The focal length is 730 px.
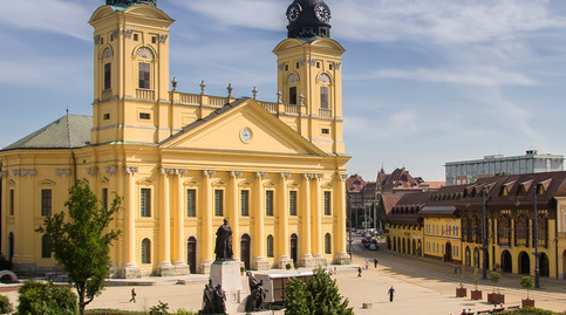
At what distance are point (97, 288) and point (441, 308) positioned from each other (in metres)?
20.9

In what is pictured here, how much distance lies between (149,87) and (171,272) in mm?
16173

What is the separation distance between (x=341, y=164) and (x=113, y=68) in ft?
82.8

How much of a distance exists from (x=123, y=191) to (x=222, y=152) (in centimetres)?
957

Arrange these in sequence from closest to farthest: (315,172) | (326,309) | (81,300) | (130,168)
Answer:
(326,309) → (81,300) → (130,168) → (315,172)

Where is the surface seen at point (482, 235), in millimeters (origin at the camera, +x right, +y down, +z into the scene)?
(20165, 7969, 72944)

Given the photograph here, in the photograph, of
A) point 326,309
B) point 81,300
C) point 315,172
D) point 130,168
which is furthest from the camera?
point 315,172

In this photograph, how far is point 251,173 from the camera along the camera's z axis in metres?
69.3

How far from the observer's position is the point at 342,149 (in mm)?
76493

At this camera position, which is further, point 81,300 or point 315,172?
point 315,172

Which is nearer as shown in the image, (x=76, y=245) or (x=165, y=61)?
(x=76, y=245)

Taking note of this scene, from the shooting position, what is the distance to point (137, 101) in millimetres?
63560

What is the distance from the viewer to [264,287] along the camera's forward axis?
42556 millimetres

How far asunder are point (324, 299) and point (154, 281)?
3833 cm

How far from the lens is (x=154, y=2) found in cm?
6646

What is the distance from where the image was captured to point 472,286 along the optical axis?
57.6 metres

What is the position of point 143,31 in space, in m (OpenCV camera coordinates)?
(-12.10, -11.03, 64.49)

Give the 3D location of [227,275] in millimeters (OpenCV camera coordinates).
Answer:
(-2997, 6486, 40516)

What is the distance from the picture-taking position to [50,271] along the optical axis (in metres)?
65.1

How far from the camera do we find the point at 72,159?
67134 millimetres

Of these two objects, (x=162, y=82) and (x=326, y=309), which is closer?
(x=326, y=309)

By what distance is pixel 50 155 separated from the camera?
219ft

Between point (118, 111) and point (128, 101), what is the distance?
3.88 feet
